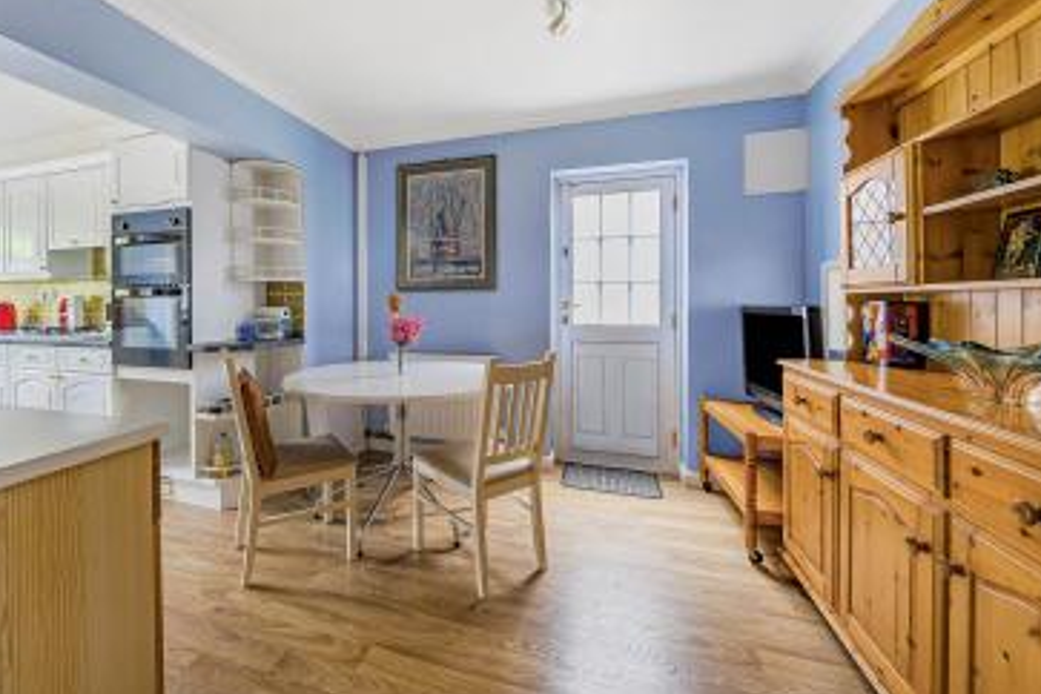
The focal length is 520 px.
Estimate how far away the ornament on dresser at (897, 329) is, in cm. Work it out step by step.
Edge pixels: (860, 333), (929, 333)
Physical span: about 25.3 cm
Apparent span = 929 - 860 = 69 px
Distance = focal length * physical span / apparent span = 520 * 25.3 / 69 = 190.7 cm
